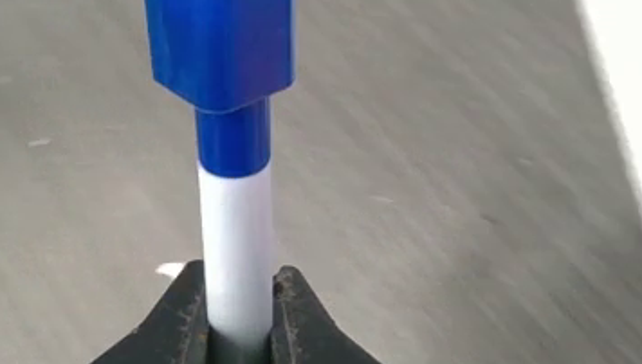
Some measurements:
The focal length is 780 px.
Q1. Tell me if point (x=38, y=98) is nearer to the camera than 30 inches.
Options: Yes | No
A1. Yes

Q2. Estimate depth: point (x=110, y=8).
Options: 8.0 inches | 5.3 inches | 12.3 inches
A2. 12.3 inches

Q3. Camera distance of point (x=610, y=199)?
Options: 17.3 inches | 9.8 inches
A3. 9.8 inches

